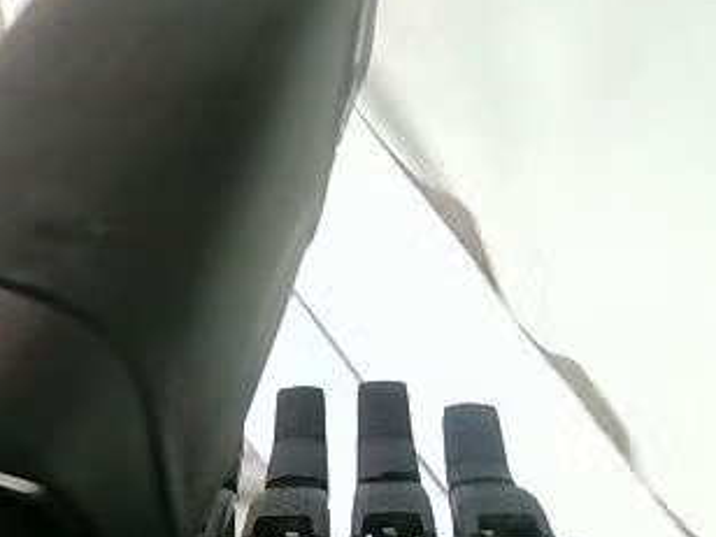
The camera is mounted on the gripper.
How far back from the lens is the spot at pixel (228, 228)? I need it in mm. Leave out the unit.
63
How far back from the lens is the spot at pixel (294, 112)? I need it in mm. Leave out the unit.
73
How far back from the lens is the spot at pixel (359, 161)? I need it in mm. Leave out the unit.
593
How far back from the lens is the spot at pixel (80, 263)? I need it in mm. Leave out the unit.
51
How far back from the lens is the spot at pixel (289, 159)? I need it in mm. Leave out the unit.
71
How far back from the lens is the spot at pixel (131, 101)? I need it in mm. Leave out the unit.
61
